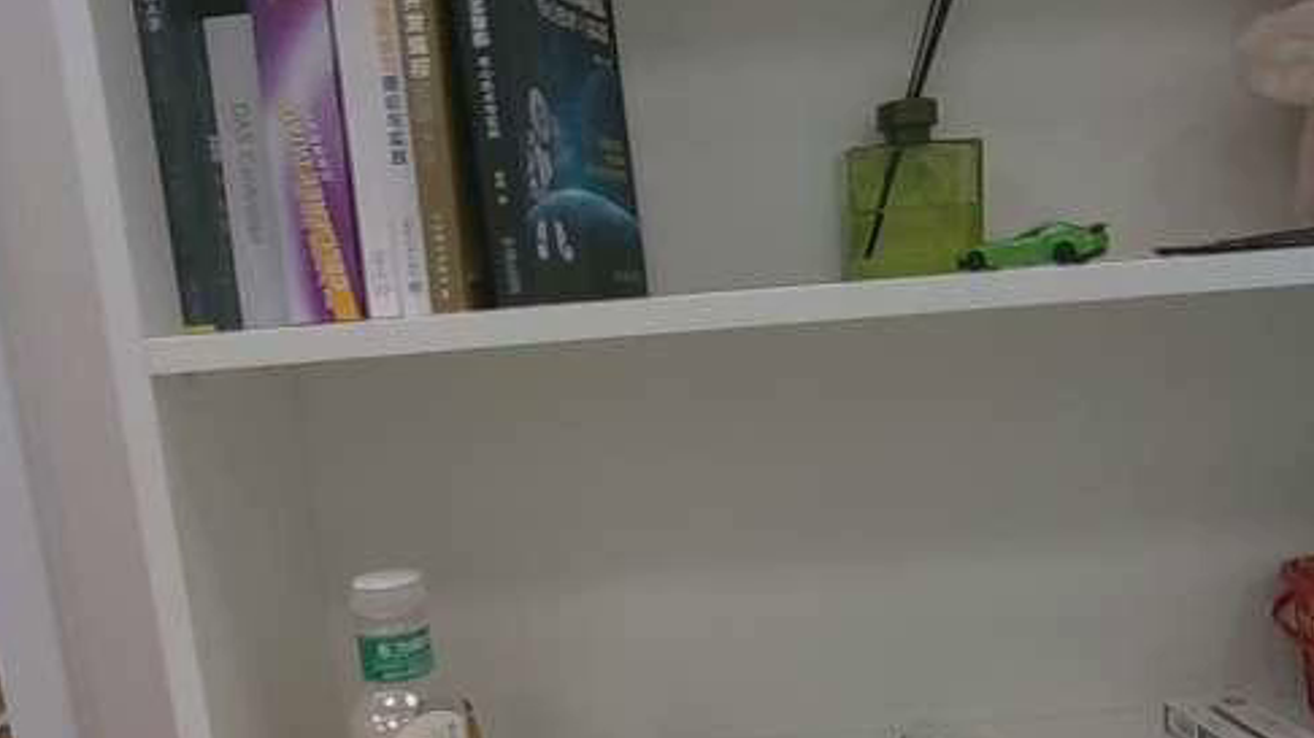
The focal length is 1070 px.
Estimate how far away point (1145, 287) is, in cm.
50.4
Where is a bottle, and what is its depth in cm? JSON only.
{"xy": [915, 185], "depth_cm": 70.9}
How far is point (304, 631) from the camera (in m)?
0.75
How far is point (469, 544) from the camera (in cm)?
79.6
